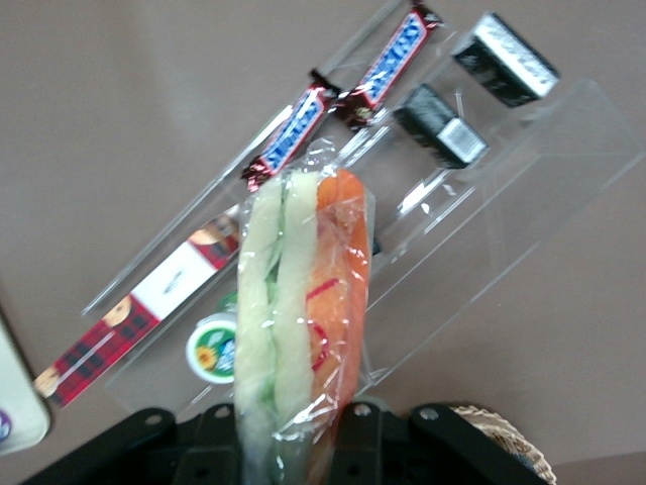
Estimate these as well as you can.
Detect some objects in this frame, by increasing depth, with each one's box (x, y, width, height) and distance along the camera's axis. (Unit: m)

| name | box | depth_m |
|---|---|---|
| red chocolate bar | [242, 70, 98, 122] | 0.392 |
| red chocolate bar | [334, 1, 108, 129] | 0.397 |
| clear plastic tray | [87, 1, 556, 418] | 0.465 |
| woven basket | [451, 405, 105, 80] | 0.471 |

